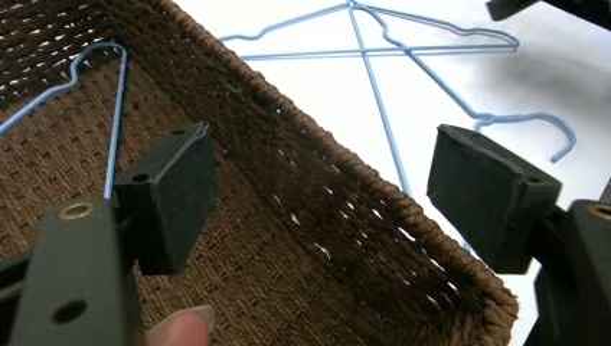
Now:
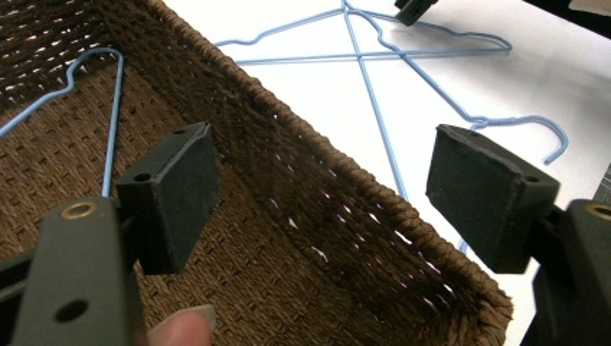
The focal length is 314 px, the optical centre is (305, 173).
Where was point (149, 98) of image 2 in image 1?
[152, 93]
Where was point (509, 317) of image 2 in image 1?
[514, 316]
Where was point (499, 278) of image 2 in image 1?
[503, 277]
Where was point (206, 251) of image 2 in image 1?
[209, 247]
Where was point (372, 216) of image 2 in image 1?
[375, 213]
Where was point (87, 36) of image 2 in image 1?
[90, 30]
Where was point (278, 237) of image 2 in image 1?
[281, 233]
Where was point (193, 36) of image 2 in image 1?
[196, 30]
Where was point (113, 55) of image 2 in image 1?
[116, 49]
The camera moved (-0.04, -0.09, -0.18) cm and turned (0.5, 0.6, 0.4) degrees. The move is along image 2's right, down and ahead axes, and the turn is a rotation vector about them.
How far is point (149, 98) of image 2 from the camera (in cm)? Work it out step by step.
Same point in image 1: (152, 93)
Lens distortion: small
Corrected for the turn = (152, 93) rotated by (-0.5, -0.6, -0.4) degrees = (148, 97)
Shift in x = 148 - 149 = -1 px, too small to triangulate
Estimated depth ~ 29.8 cm
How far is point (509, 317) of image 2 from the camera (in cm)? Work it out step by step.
Same point in image 1: (514, 316)
Lens distortion: small
Corrected for the turn = (514, 316) rotated by (-0.5, -0.6, -0.4) degrees = (511, 317)
Shift in x = 511 - 509 = 2 px, too small to triangulate
Estimated depth ~ 10.8 cm
